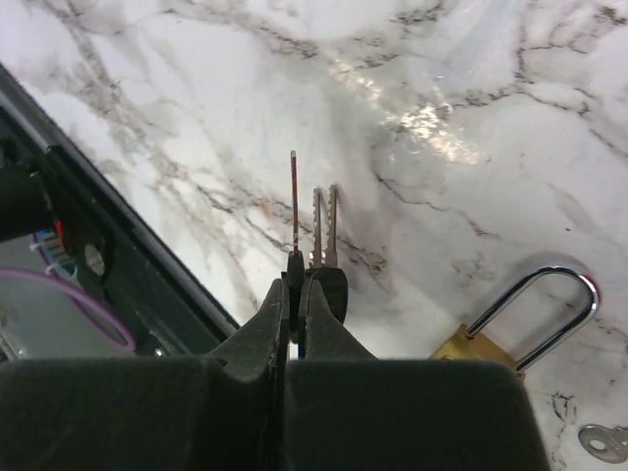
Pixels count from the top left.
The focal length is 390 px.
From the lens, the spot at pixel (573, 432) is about 5.8 in away.
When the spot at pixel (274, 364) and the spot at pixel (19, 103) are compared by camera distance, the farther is the spot at pixel (19, 103).
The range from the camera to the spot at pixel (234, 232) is 9.0 in.
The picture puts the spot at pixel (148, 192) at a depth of 10.6 in.
